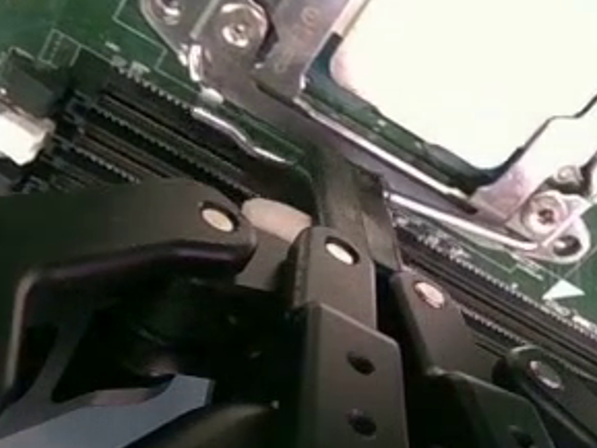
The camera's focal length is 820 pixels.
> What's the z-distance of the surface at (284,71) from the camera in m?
roughly 0.148m
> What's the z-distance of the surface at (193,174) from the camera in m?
roughly 0.163m
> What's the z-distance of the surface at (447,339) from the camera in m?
roughly 0.116m
